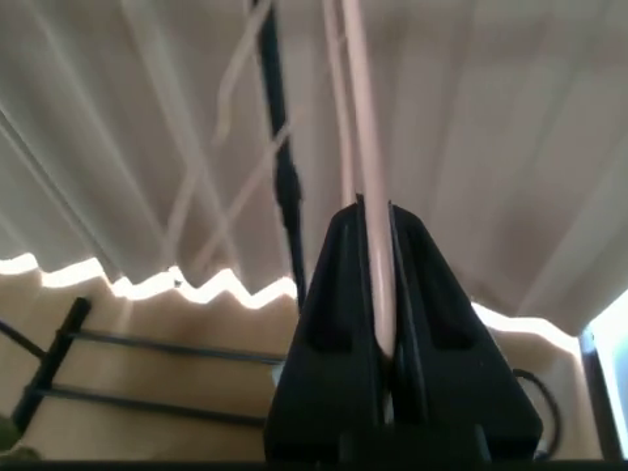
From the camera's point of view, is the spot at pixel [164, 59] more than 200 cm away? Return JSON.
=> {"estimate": false}
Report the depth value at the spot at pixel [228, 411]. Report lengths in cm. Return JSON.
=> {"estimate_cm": 104.0}
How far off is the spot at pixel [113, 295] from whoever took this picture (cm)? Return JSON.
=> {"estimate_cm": 122.7}
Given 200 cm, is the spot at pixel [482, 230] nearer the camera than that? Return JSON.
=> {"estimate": true}
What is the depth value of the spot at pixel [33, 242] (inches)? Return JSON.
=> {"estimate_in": 43.5}
